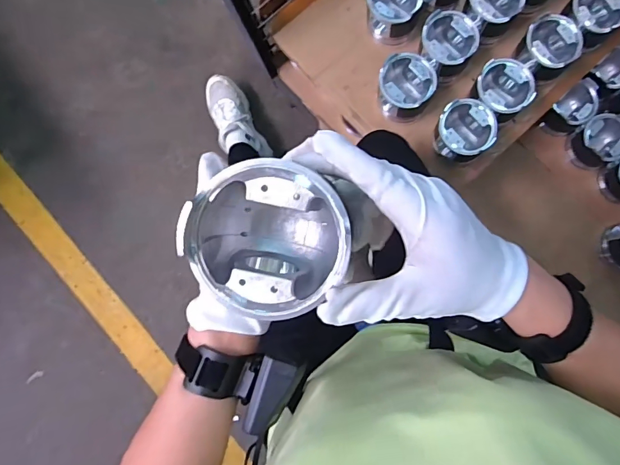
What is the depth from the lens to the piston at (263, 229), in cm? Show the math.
Edges: (175, 239), (351, 239)
Actual size across the view ≈ 11.9 cm
Apparent size = 351 - 175 = 176 px
Focal length ≈ 420 px
Depth = focal length × actual size / apparent size = 420 × 11.9 / 176 = 28.4 cm
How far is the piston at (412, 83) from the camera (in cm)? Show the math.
Edges: (407, 52), (407, 121)
Actual size across the view ≈ 12.6 cm
Apparent size = 121 - 52 = 69 px
Depth = focal length × actual size / apparent size = 420 × 12.6 / 69 = 76.7 cm
